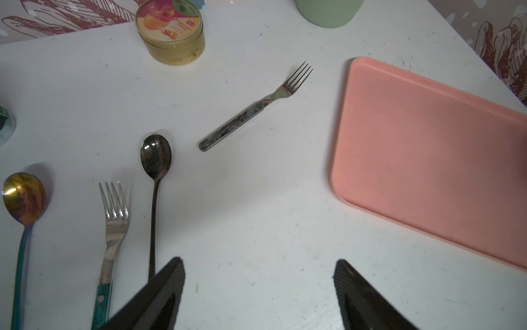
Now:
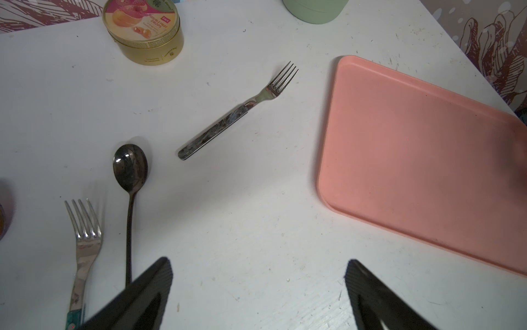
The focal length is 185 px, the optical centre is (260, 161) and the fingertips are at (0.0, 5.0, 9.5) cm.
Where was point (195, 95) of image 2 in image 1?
[214, 93]
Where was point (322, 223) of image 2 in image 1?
[336, 216]
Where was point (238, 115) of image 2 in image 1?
[255, 111]
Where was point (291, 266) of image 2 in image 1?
[305, 256]
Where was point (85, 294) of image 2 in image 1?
[112, 271]
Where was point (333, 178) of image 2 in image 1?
[346, 173]
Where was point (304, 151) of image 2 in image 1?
[317, 147]
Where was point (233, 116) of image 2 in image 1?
[251, 112]
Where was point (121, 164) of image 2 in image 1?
[149, 150]
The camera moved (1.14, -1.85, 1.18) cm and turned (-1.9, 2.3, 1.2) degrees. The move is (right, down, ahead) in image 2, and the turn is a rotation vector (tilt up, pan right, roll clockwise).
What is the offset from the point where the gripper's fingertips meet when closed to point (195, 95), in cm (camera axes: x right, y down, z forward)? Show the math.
Match in image 1: (214, 93)
Lens distortion: small
With the camera's turn undone = (214, 93) rotated by (1.9, -2.3, -1.2) degrees = (204, 86)
Parallax in x = 204 - 195 = 9 px, too small to triangulate
Depth ≈ 28.2 cm
Right of the camera ≈ -10.0 cm
Down from the camera ≈ -9.3 cm
From the fingertips = (right, down, depth) - fingertips = (-10.0, -9.3, 28.2) - (0.0, 5.0, 9.5) = (-10.0, -14.3, 18.7) cm
Between the fingers? no
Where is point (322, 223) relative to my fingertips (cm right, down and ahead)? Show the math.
Match in image 1: (336, 216)
Lens distortion: small
With the camera's turn undone = (336, 216) rotated by (1.9, -2.3, -1.2) degrees = (328, 207)
Parallax in y = 207 - 223 = -16 px
Pixels from centre = 207 - 161 = 46 px
Depth = (focal length · move down - pixels from centre · move ahead) / parallax = (185 · (-1.85) - 46 · 1.18) / (-16) = (-342.25 - 54.28) / (-16) = -396.53 / (-16) = 24.8 cm
Right of the camera ≈ 8.4 cm
Down from the camera ≈ 7.9 cm
From the fingertips = (right, down, depth) - fingertips = (8.4, 7.9, 24.8) - (0.0, 5.0, 9.5) = (8.4, 2.9, 15.3) cm
Between the fingers? no
